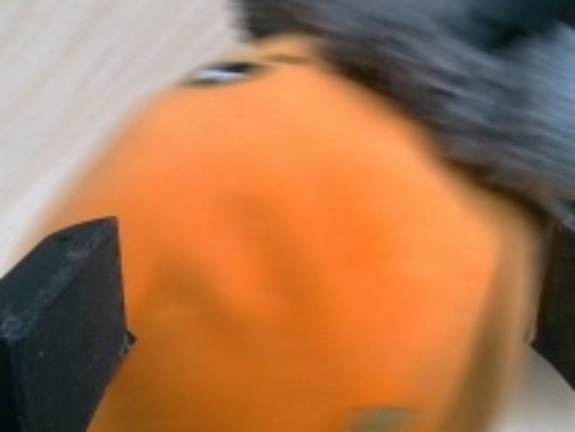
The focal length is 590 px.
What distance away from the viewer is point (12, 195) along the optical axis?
229 mm

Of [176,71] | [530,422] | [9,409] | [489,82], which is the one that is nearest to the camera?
[9,409]

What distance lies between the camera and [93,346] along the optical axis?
0.08 metres

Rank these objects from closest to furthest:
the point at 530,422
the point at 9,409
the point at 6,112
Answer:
1. the point at 9,409
2. the point at 530,422
3. the point at 6,112

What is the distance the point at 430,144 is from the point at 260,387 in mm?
57

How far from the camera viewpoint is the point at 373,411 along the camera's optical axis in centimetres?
10.5

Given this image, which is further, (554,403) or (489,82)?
(554,403)

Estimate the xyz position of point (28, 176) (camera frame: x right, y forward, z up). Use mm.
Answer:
(-105, 236, 16)

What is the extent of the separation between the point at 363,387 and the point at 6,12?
291 millimetres

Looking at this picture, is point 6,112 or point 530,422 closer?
point 530,422

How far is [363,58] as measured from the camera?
0.11m

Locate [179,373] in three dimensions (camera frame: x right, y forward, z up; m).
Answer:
(-0.019, 0.101, -0.027)

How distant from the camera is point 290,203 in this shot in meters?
0.11

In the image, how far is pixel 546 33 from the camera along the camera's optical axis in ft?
0.43

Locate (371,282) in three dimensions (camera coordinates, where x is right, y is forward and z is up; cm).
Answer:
(1.5, 10.9, -1.2)

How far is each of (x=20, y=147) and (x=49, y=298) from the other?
201 mm

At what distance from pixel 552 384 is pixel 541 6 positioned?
0.13m

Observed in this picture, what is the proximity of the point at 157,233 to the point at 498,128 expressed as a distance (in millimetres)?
73

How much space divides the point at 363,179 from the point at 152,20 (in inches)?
9.43

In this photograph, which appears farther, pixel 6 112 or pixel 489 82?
pixel 6 112

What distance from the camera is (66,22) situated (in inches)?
11.97

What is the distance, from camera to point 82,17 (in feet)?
1.01

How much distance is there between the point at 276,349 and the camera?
0.10 metres
